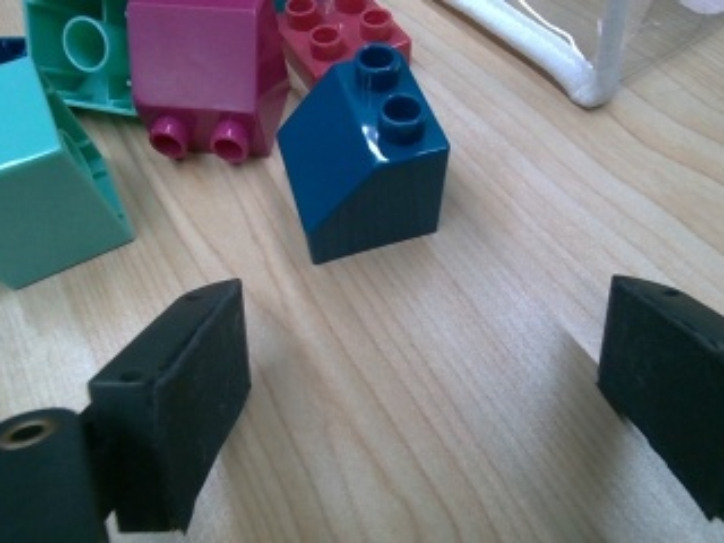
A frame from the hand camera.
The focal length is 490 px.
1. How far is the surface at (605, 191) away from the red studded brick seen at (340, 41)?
3.2in
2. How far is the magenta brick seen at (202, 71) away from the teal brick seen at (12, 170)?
1.8in
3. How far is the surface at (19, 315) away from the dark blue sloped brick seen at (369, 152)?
3.4in
